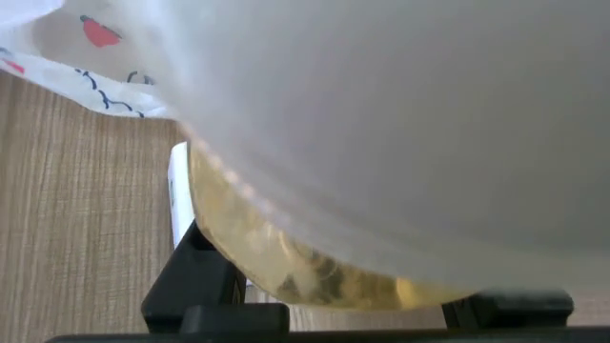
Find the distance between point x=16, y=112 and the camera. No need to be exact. around 20 centimeters
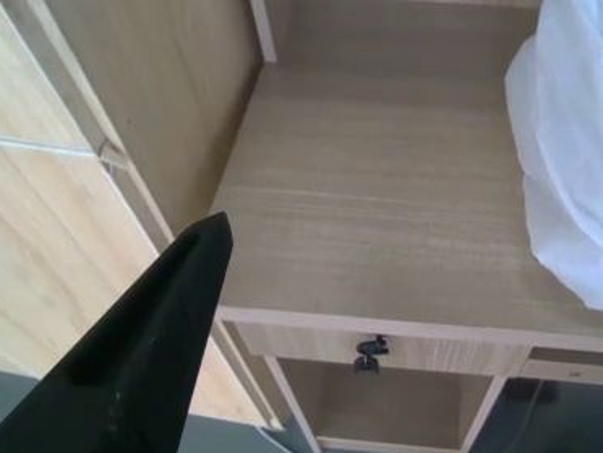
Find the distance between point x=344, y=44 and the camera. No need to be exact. around 66 centimeters
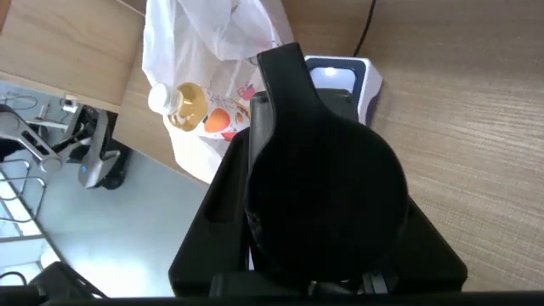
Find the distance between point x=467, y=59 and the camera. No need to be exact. around 32 centimeters
